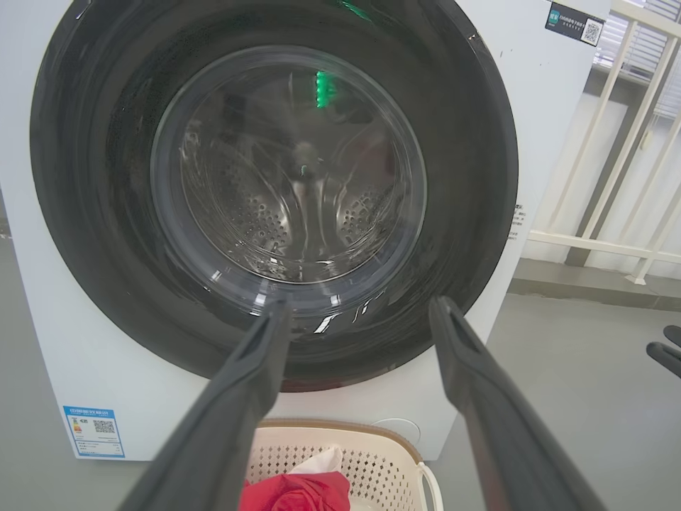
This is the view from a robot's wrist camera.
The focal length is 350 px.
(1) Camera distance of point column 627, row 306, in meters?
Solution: 1.372
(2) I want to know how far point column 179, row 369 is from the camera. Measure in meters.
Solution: 0.474
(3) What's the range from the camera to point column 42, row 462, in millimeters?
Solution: 548
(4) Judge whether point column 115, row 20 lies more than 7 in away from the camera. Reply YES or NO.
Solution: YES.
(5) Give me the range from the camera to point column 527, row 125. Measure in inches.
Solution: 14.2
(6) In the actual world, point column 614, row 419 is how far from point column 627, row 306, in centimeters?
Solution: 86.2
